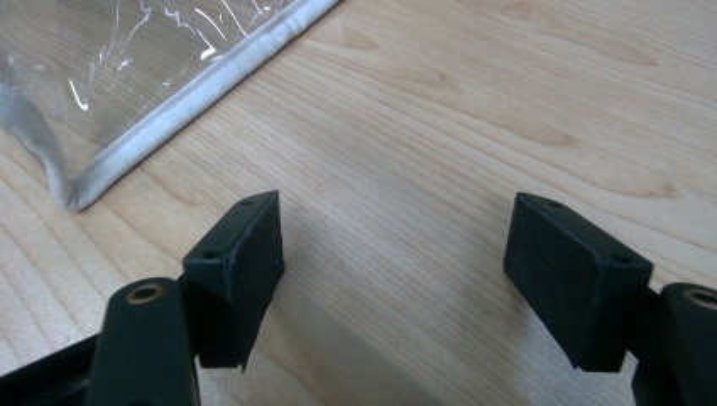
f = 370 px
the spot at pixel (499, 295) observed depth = 10 cm
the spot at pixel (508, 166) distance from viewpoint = 12 cm
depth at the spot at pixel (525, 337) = 10 cm
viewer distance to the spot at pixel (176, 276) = 10 cm
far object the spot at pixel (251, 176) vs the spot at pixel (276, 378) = The spot at pixel (251, 176)
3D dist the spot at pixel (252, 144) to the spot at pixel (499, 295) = 9 cm
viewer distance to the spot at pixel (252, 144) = 13 cm
